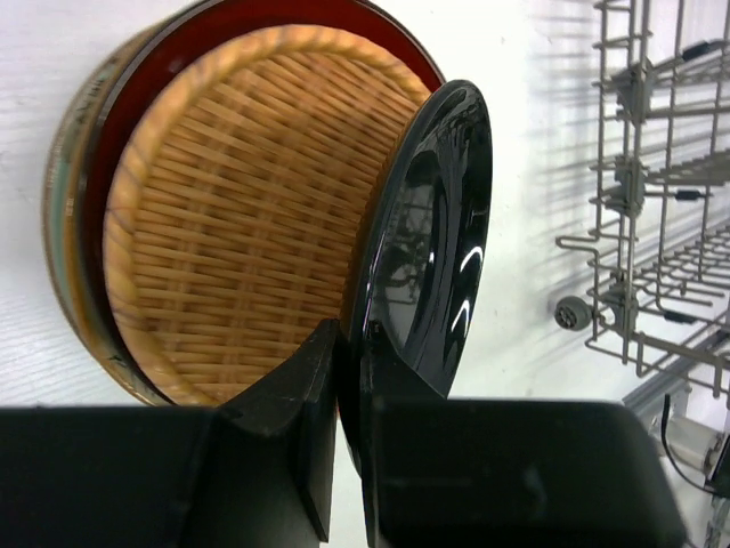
- camera depth of the spot at <32, 134> (mm): 199
- range the spot at <430, 200> to the spot at <32, 354> (mm): 210
- black plate visible: Y
